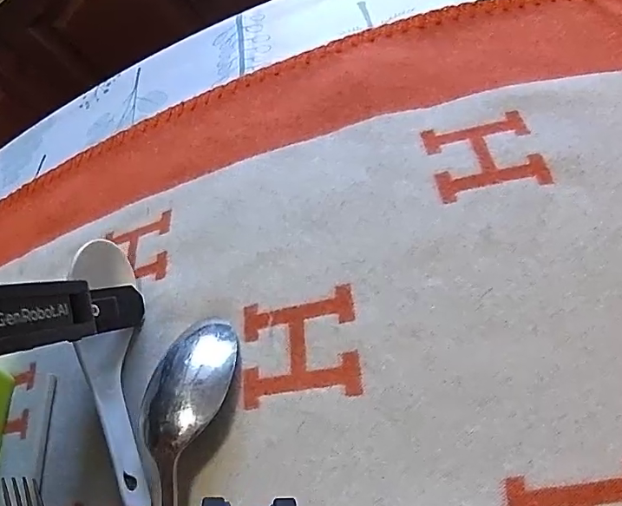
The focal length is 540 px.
- Could you check if the surface at [585, 331] is closer to the camera than 100 mm? True or false?
- false
- Give me the range from the camera to the surface at [309, 438].
- 172 mm
- How far is it from the surface at [34, 98] over to the surface at [24, 226]?
- 596 mm
